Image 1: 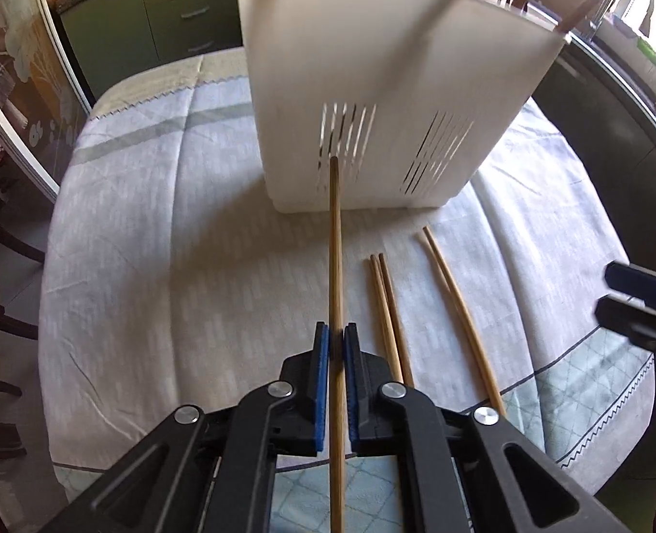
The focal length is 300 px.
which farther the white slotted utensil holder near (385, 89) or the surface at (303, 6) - The white slotted utensil holder near (385, 89).
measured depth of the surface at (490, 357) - 17.6 cm.
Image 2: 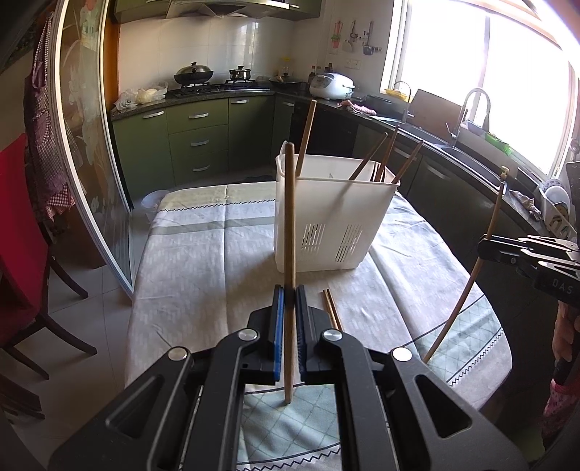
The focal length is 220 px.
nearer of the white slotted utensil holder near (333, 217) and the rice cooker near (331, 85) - The white slotted utensil holder.
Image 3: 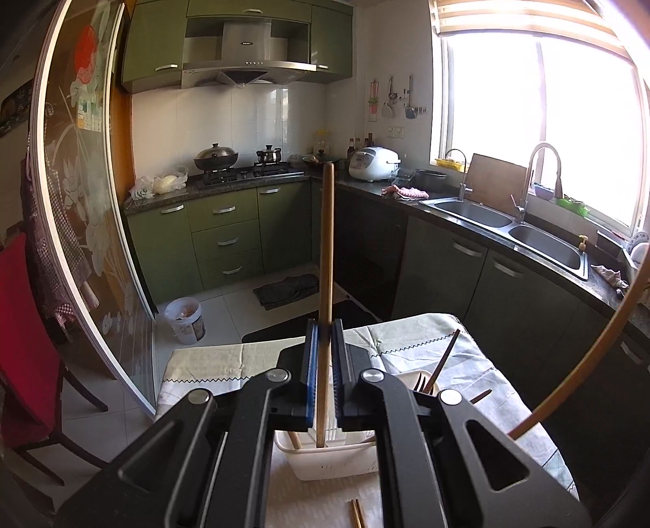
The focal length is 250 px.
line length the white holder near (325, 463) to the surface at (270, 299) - 161.2 cm.
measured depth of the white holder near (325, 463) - 17.4 cm.
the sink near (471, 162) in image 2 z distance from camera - 87.2 cm.
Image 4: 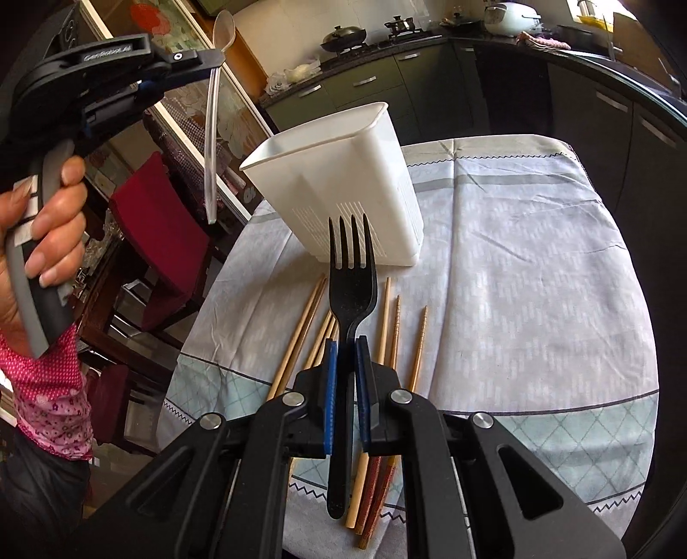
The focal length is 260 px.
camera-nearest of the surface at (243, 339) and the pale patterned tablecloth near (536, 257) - The pale patterned tablecloth near (536, 257).
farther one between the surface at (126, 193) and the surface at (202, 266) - The surface at (202, 266).
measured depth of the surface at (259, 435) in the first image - 6.2 cm.
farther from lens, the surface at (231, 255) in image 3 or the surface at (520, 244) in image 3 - The surface at (231, 255) in image 3.
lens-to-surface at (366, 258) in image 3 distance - 141.2 cm.
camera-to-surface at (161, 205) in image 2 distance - 41.8 cm.
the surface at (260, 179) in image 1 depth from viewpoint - 21.3 cm.
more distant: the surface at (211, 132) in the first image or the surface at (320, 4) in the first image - The surface at (211, 132) in the first image.
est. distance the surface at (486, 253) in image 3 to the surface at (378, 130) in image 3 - 138.8 cm.
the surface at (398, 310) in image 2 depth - 29.2 cm.
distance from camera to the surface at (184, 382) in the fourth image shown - 30.0 cm.
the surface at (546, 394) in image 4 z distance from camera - 13.6 cm.
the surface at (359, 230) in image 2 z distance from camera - 28.1 cm.
